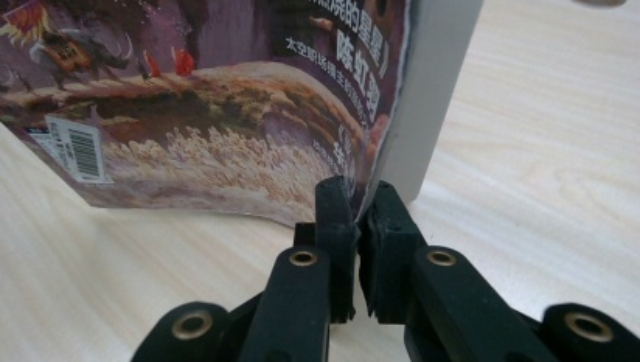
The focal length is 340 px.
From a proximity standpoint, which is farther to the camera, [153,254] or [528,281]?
[153,254]

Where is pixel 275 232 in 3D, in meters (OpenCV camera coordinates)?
(-0.024, 0.028, 0.186)

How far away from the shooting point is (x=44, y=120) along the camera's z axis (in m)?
0.143

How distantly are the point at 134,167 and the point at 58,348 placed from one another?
0.090 metres

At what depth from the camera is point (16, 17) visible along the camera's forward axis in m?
0.093

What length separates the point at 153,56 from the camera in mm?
107

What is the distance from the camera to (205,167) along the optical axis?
0.543 ft

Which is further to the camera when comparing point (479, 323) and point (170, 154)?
point (170, 154)

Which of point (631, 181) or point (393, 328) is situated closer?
point (393, 328)

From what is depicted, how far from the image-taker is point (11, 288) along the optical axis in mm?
175

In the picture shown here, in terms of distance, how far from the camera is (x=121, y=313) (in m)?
0.163

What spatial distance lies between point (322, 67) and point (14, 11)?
8.5 centimetres

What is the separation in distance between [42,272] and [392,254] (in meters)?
0.197

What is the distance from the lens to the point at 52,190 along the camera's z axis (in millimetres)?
216

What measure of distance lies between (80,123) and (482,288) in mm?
164

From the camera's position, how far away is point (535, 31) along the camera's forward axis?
294mm

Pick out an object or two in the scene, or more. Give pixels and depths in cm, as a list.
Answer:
- magazine cover (226, 112): 12.8 cm

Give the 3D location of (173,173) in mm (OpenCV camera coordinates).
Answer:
(-74, -4, 171)
